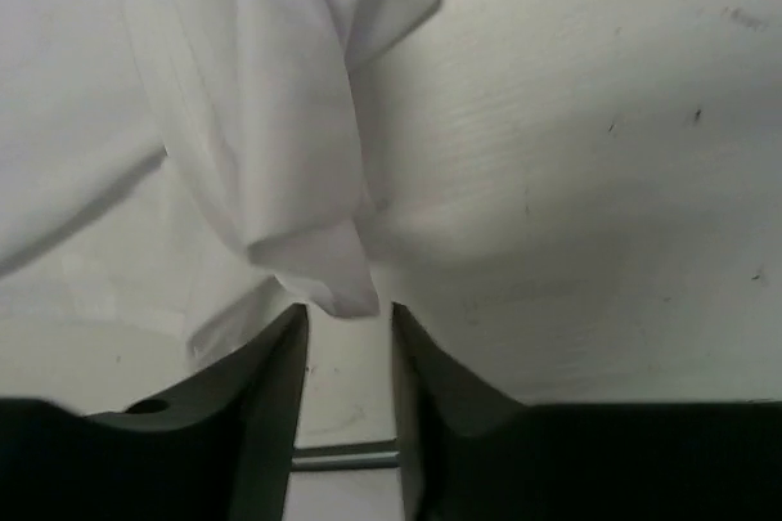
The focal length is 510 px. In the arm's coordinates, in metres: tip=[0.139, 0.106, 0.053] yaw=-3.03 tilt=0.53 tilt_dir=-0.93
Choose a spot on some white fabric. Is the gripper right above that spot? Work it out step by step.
White fabric: pixel (103, 54)
Going straight down, the gripper lands at: (368, 287)
Gap right in the image ≈ -0.109 m
Gap up in the image ≈ 0.069 m
Image right, in the arm's axes = (cos(yaw), sin(yaw)) = (cos(-3.03), sin(-3.03)) = (-0.994, -0.111)
Image up, in the arm's axes = (-sin(yaw), cos(yaw)) = (0.111, -0.994)
Move = gap right × image right + gap up × image up = -0.109 × (-0.994, -0.111) + 0.069 × (0.111, -0.994) = (0.116, -0.056) m
Target = tip + move = (0.139, 0.106) + (0.116, -0.056) = (0.255, 0.050) m
Length of the move = √(0.116² + (-0.056)²) = 0.129 m
Lined up (within 0.02 m)? 0.129 ≥ 0.02, so no
